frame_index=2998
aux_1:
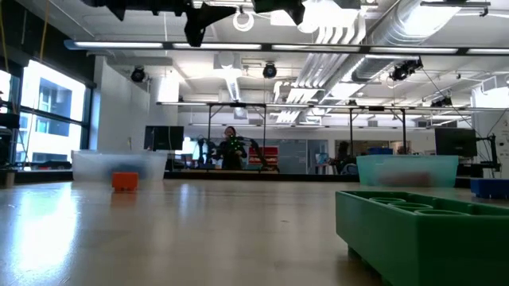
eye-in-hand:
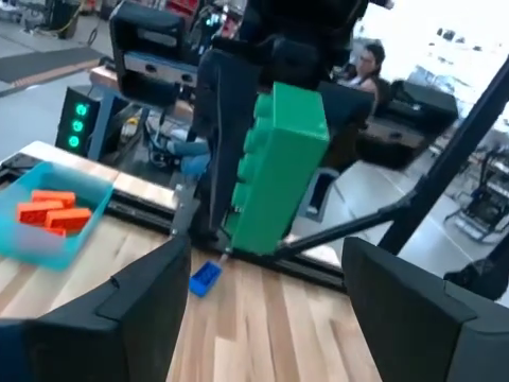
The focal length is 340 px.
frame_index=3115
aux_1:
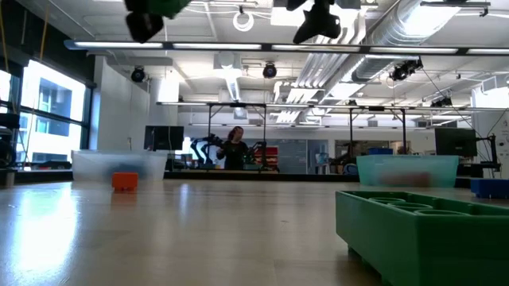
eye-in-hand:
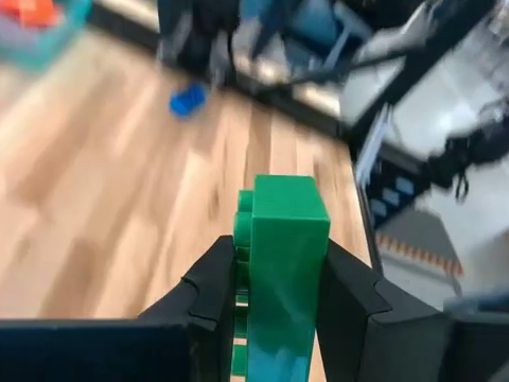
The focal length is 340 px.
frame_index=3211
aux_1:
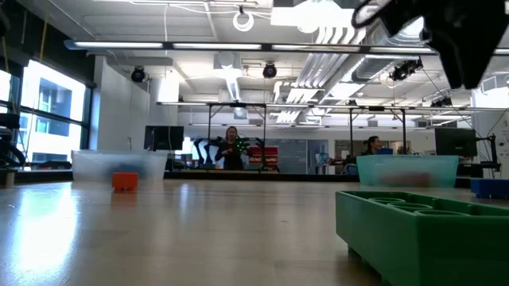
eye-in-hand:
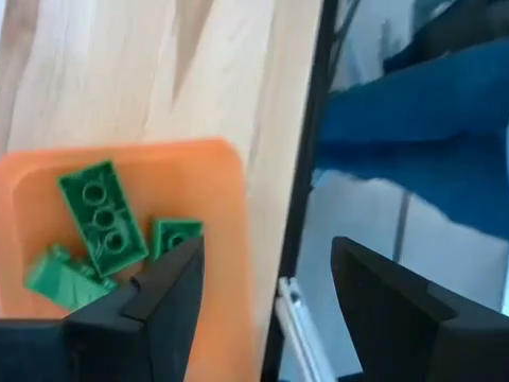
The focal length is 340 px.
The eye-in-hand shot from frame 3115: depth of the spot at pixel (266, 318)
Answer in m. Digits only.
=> 0.095
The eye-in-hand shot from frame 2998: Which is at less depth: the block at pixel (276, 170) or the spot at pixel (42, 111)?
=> block at pixel (276, 170)
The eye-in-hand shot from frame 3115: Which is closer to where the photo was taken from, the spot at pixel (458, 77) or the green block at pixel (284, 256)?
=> green block at pixel (284, 256)
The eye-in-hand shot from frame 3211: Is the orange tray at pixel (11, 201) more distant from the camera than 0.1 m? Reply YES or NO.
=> YES
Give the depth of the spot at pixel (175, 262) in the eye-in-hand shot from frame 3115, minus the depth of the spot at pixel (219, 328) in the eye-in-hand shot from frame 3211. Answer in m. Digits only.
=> 0.146
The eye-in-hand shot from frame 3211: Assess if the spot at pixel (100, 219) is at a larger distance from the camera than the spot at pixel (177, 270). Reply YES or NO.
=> YES
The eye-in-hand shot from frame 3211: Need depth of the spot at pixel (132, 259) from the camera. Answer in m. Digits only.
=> 0.199
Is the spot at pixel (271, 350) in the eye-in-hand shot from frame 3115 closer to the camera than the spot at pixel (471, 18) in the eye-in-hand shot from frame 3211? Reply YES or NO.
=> YES
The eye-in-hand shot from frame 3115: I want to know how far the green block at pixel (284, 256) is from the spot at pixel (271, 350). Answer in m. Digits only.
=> 0.031
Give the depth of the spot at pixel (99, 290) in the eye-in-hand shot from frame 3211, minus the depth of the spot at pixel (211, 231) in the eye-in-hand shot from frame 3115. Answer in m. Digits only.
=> -0.243
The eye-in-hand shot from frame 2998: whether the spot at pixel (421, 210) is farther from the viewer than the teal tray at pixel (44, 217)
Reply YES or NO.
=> YES
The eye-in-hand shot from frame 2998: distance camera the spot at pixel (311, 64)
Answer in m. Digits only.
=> 0.179
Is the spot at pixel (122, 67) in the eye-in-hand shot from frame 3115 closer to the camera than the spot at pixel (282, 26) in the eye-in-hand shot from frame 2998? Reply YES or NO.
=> NO
